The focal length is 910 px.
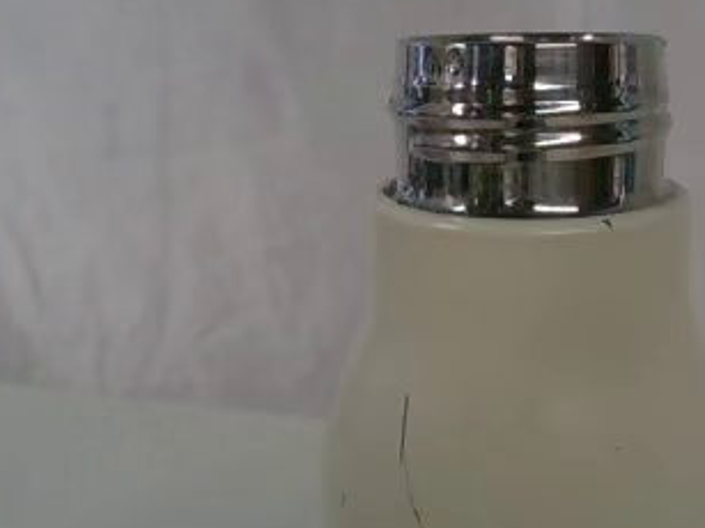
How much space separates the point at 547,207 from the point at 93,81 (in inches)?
21.65

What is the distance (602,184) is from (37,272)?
0.62 meters

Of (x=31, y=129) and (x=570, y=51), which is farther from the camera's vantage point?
(x=31, y=129)

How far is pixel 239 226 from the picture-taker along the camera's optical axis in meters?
0.60

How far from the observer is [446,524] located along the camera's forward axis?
126mm

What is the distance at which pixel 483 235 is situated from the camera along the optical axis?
4.69 inches

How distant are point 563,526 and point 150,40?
0.53 metres

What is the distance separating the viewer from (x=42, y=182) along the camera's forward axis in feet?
2.17

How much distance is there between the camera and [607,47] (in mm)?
119

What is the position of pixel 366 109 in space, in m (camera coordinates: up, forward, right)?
(0.091, 0.545, 0.010)

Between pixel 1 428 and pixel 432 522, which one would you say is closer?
pixel 432 522

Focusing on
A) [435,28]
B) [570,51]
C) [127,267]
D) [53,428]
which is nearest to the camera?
[570,51]

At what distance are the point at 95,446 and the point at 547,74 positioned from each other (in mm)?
468

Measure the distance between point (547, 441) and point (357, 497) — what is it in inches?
1.29

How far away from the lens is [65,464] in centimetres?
51.6

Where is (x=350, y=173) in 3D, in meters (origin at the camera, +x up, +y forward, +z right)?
(0.055, 0.560, 0.000)

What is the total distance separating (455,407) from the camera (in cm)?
12.3

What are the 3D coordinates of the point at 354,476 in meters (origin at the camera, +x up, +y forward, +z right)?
(-0.032, 0.137, 0.001)

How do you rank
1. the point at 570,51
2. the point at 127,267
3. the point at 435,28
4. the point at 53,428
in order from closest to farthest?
the point at 570,51, the point at 435,28, the point at 53,428, the point at 127,267

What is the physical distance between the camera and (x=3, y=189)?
67.7cm

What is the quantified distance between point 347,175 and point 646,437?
1.469 feet

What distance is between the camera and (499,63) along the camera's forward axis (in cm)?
11.9

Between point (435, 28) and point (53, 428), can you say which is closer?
point (435, 28)
